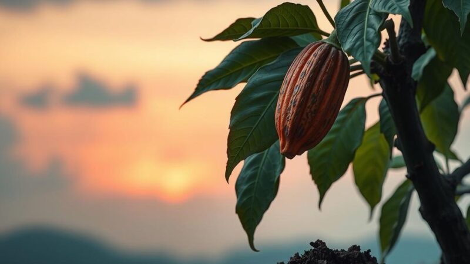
Q: What is the distance between the camera and the orange cacao pod at pixel (311, 97), in metres? Leave out the unit.
A: 1.48
Q: Calculate the distance from the green leaf at pixel (257, 112) to the orange cacao pod at pixel (311, 97). In metres, please. Leave out the unit.
A: 0.15
Q: Would you say pixel (414, 167) or pixel (341, 31) is farther from the camera?
A: pixel (414, 167)
Q: In this picture, how far from the camera is the green leaf at pixel (257, 112), in metres? Leave out the unit.
A: 1.62
Q: Distance of pixel (240, 133) from the lens, in metres? Leave out the unit.
A: 1.60
Q: How far is it from pixel (414, 167) over to pixel (335, 103), in metres? Leave out the unit.
A: 0.33
Q: Between pixel (341, 31) and pixel (240, 133), how far is it, in metres? Leave out the unit.
A: 0.23
